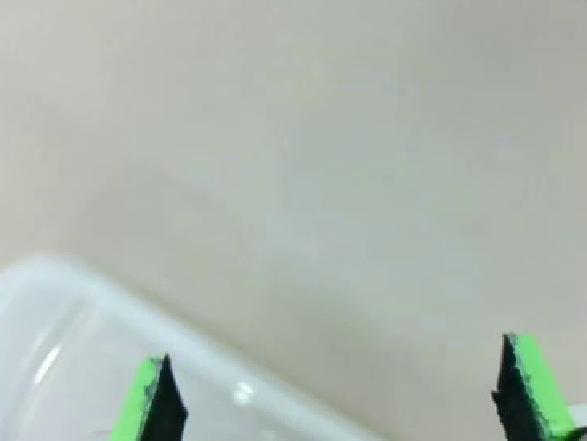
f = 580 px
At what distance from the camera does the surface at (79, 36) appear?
430 millimeters

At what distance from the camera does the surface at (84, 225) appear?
416 millimeters

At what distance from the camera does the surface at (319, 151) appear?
423 millimeters

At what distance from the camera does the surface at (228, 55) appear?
429 millimeters

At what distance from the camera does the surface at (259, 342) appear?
409 millimeters

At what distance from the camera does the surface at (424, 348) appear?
409 millimeters

